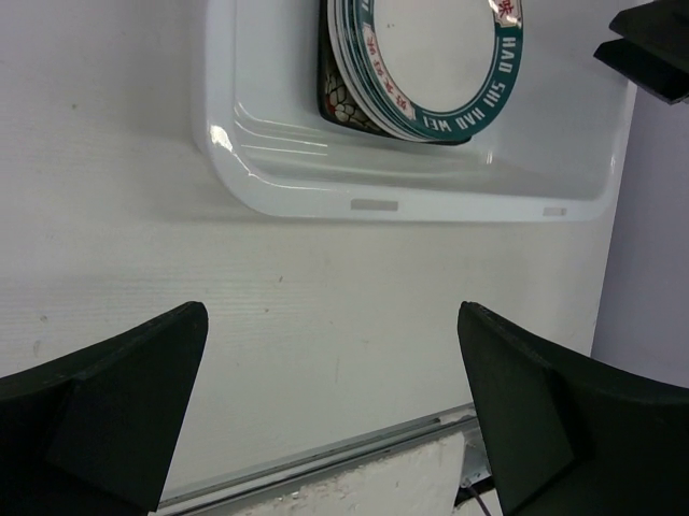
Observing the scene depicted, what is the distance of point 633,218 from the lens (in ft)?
2.460

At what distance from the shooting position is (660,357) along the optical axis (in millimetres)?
725

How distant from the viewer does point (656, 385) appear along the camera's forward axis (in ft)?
0.242

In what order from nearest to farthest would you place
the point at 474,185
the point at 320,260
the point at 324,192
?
the point at 324,192 < the point at 320,260 < the point at 474,185

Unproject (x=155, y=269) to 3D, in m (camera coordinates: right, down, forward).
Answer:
(-0.154, 0.005, 0.337)

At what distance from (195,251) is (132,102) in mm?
121

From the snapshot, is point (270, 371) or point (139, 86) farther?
point (270, 371)

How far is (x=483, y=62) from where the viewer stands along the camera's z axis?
41.6 cm

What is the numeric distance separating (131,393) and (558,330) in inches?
28.45

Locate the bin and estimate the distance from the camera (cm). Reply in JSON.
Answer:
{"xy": [409, 199], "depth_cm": 28.3}

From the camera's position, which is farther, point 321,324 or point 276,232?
point 321,324

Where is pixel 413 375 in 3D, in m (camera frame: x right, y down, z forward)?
(0.083, 0.140, 0.523)

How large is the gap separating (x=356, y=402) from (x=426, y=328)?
12.5 cm

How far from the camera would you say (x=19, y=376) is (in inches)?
3.19

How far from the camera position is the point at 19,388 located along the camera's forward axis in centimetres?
7.3

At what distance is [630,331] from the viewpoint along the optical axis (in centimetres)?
76.0

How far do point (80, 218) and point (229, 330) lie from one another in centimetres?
15.0

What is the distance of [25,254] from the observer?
288mm
